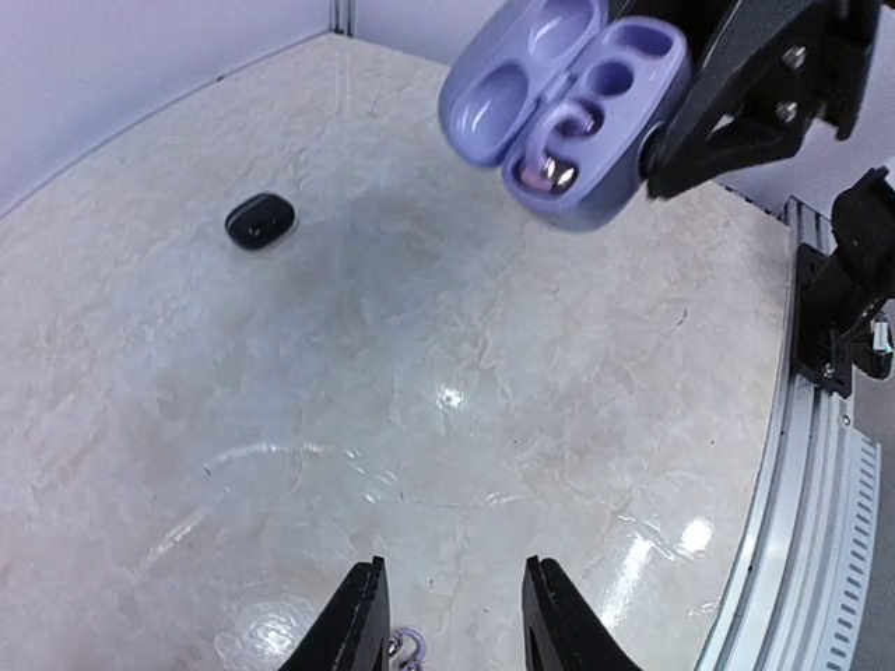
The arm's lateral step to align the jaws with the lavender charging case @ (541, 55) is 2.3 centimetres right.
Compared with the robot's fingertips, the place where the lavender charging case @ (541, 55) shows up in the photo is higher.
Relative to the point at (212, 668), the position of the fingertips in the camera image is higher.
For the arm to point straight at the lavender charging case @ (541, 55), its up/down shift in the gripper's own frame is 10.3 centimetres up.
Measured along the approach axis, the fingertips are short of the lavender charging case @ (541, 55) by 6.8 centimetres.
